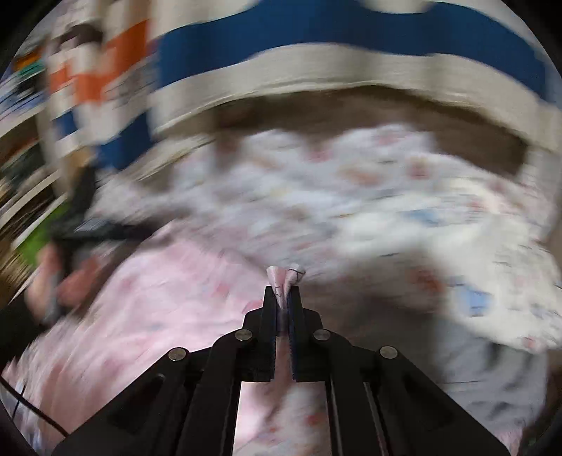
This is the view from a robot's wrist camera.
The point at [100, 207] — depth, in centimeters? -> The point at [100, 207] sits about 55.7 centimeters away.
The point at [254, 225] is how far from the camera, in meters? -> Close to 0.341 meters.
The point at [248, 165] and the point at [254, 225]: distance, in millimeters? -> approx 97 millimeters
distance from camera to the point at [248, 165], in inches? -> Estimated at 11.4 inches.
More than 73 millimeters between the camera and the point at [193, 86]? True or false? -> true
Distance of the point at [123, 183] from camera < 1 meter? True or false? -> true
